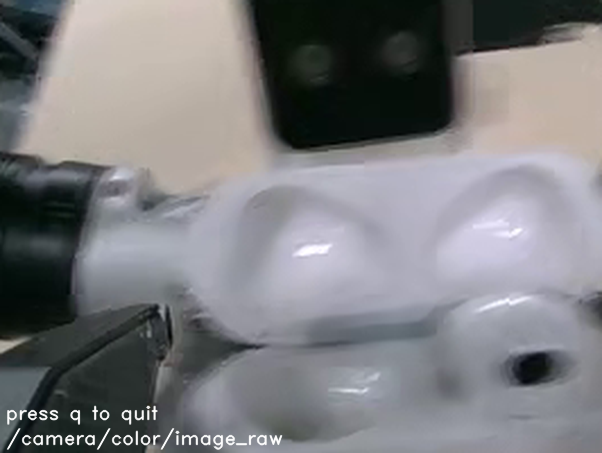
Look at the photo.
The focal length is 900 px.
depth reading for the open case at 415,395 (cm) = 11
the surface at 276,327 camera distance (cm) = 11
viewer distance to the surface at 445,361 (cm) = 11
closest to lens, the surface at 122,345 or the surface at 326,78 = surface at 122,345
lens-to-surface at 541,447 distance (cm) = 10
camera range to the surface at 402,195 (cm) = 11
